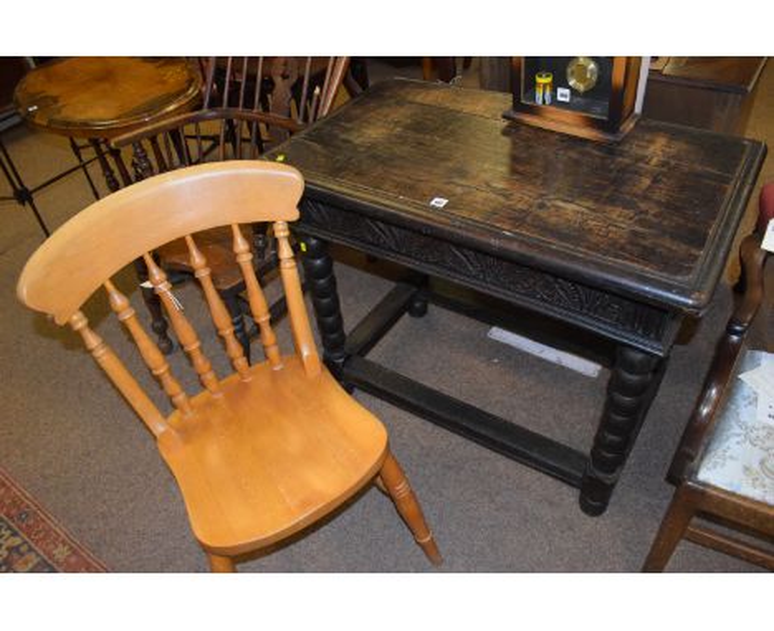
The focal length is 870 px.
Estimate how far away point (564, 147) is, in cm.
158.3
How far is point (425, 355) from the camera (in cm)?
213.2
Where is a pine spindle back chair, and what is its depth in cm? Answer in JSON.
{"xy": [240, 415], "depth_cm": 153.0}
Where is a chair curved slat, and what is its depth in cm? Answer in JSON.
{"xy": [152, 227], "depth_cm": 138.2}
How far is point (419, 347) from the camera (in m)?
2.158
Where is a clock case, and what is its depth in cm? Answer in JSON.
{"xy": [581, 113], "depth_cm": 159.6}
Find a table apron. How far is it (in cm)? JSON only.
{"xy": [498, 276], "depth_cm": 149.7}
